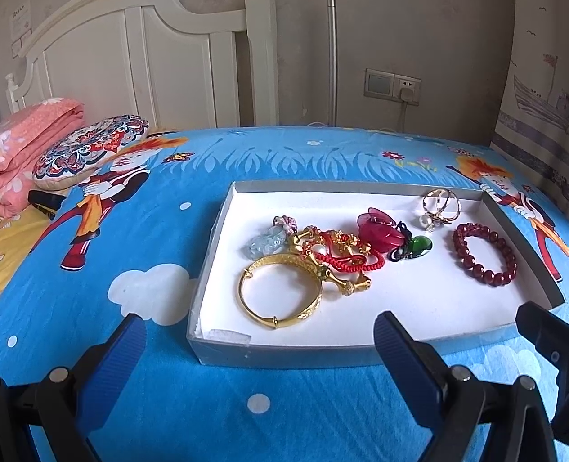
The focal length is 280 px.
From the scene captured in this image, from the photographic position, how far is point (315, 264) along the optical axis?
0.624 feet

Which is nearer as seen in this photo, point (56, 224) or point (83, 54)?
point (56, 224)

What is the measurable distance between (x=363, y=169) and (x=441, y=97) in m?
0.599

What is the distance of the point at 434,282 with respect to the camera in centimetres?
19.9

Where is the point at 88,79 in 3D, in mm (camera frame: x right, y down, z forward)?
(-760, -616, 777)

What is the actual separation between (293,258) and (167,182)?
0.209m

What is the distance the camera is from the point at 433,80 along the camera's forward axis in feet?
2.160

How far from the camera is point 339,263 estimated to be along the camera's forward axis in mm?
196

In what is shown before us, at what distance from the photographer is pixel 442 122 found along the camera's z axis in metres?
0.727

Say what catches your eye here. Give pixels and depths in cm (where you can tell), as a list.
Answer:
- bed (180, 401): 12.8 cm
- gold bangle (280, 291)
- tray (216, 231): 20.3 cm

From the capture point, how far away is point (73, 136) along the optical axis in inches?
24.07

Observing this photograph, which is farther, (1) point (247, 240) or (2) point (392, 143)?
(2) point (392, 143)

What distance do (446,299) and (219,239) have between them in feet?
0.599

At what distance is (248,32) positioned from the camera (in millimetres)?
626

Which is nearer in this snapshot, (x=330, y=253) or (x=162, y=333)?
(x=162, y=333)

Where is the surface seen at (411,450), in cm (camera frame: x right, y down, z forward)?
(7.3, 11.8, 10.4)

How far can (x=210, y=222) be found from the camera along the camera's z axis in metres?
0.262

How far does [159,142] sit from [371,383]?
0.466m
